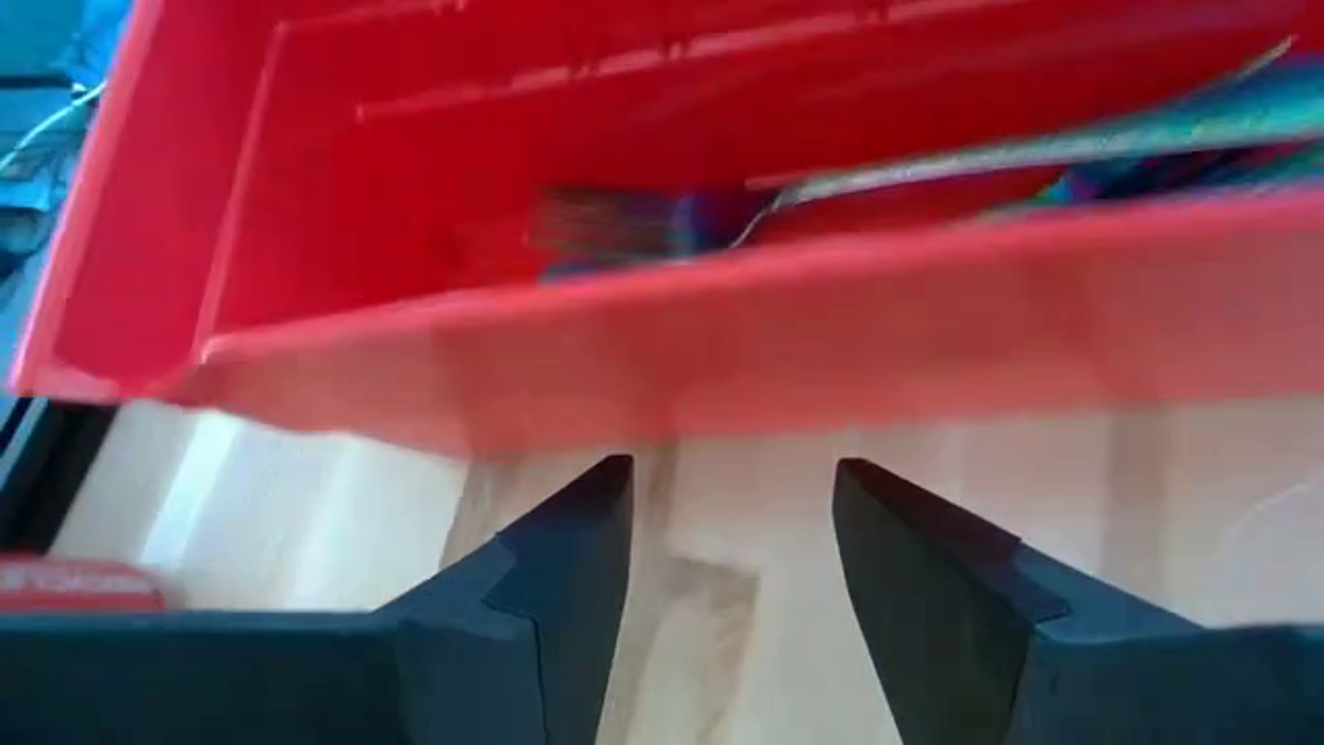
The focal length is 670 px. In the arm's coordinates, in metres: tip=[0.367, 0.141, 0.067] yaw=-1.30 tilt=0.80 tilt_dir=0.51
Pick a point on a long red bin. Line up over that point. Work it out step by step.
Long red bin: at (296, 270)
Spot straight below the gripper: (776, 564)
Error right in the picture: about -0.099 m
Error up in the picture: about 0.060 m
Picture right, in the arm's axes = (cos(yaw), sin(yaw)) = (cos(-1.30), sin(-1.30)) = (0.267, -0.964)
Picture up, in the arm's axes = (-sin(yaw), cos(yaw)) = (0.964, 0.267)
Move = error right * picture right + error up * picture up = -0.099 * (0.267, -0.964) + 0.060 * (0.964, 0.267) = (0.031, 0.111) m
New position = tip + move = (0.367, 0.141) + (0.031, 0.111) = (0.398, 0.252) m
Distance to move = sqrt(0.031^2 + 0.111^2) = 0.115 m
Lined up before the move (within 0.02 m)? 0.115 >= 0.02, so no
